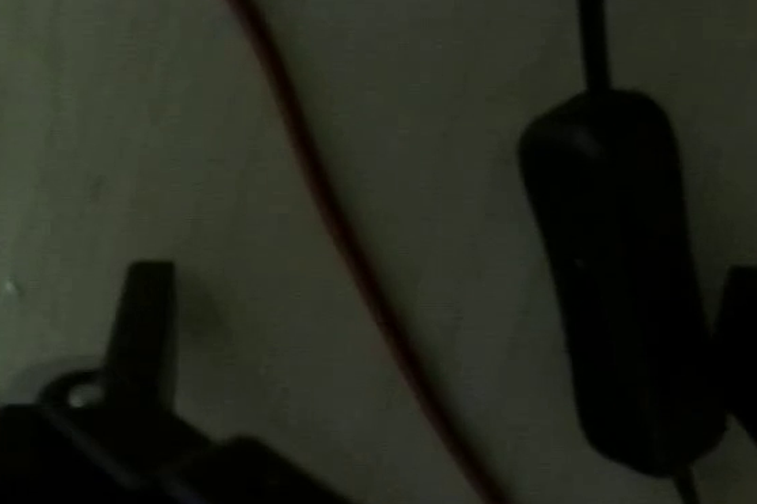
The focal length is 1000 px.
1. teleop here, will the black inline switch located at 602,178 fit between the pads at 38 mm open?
Yes
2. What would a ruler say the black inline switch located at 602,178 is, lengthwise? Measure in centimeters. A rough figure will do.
6 cm
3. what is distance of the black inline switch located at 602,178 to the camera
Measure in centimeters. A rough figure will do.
14 cm
